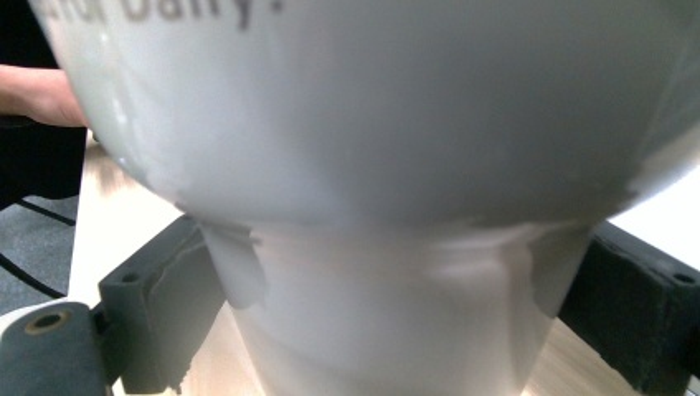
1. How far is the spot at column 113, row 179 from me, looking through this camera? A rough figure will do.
Approximately 34 centimeters.
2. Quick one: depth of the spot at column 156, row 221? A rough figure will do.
Close to 28 centimeters.
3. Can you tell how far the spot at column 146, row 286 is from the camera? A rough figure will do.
The camera is 6 centimeters from the spot at column 146, row 286.
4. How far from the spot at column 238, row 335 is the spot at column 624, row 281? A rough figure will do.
Best guess: 18 centimeters.
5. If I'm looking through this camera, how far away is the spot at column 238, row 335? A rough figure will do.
Approximately 19 centimeters.
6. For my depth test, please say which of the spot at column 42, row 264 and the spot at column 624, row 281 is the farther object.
The spot at column 42, row 264 is the farther one.
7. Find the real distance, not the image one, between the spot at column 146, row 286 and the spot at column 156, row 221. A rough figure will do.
About 24 centimeters.
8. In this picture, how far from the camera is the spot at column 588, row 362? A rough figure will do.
That's 17 centimeters.
